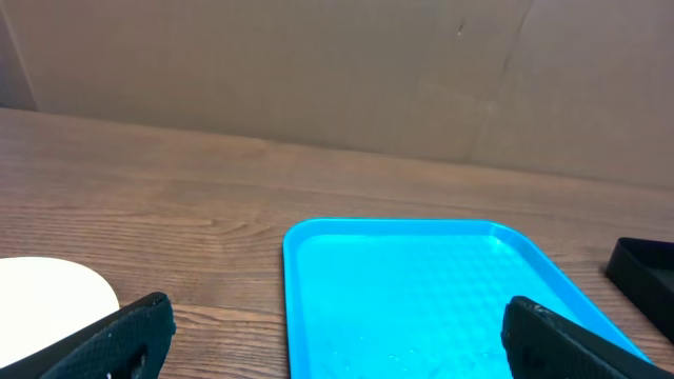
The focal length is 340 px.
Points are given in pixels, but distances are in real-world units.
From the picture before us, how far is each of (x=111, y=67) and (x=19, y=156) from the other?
0.629ft

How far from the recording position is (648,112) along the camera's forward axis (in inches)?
24.07

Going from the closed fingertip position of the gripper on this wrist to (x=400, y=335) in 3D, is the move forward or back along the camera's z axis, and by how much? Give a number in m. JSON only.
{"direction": "forward", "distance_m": 0.193}

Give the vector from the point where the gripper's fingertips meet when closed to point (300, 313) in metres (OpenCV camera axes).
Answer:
(-0.031, 0.071, 0.196)

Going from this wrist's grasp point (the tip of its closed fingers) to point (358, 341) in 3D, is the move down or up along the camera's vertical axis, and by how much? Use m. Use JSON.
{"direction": "down", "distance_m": 0.089}

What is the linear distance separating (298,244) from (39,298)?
0.21 metres

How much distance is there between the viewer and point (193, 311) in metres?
0.28

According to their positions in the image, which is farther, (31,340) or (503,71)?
(503,71)

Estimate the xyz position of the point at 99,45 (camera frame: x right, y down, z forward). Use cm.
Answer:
(-37.2, -22.6, 52.8)

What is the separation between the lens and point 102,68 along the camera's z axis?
54.6cm

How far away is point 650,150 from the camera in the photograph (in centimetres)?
65.2

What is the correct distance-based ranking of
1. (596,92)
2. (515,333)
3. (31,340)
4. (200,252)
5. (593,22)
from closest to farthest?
(515,333), (31,340), (200,252), (593,22), (596,92)

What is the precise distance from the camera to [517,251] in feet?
1.36

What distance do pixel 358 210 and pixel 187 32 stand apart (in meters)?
0.38

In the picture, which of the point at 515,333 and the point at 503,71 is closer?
the point at 515,333

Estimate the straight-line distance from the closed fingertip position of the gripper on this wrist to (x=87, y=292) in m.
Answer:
0.24

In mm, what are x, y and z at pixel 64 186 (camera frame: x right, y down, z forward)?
(-321, -4, 398)

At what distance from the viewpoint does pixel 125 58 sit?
0.54 m

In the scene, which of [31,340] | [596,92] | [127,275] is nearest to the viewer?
[31,340]

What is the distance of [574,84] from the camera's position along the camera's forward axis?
580 millimetres

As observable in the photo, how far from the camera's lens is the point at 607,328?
0.32 metres

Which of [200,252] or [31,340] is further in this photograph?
[200,252]

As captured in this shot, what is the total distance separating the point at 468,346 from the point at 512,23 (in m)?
0.48

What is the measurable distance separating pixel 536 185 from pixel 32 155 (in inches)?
30.58

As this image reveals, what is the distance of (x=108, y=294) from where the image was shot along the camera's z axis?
243 mm

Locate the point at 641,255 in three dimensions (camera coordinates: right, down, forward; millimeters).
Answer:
(370, 79, 412)

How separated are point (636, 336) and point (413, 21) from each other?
474 mm
